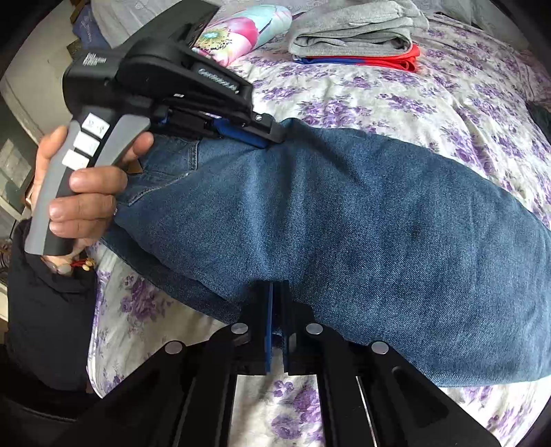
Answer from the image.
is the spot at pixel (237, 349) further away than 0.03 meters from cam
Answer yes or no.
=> Yes.
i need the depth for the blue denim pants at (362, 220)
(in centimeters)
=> Somewhere near 10.6 centimeters.
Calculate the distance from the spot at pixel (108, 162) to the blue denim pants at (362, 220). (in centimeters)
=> Estimated: 15.1 centimeters.
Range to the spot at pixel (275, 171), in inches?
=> The camera is 6.0 inches from the spot at pixel (275, 171).
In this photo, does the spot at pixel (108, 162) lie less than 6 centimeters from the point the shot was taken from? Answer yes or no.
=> No.
